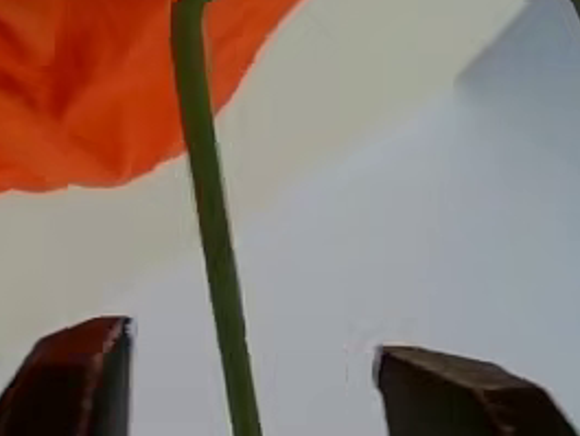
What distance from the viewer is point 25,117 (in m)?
0.265

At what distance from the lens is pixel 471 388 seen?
8.0 cm

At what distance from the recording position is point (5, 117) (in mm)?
257

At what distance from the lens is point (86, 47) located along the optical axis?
0.272 metres

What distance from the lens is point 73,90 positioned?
27.8 centimetres

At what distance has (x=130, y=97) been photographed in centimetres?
31.1

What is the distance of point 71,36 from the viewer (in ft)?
0.874
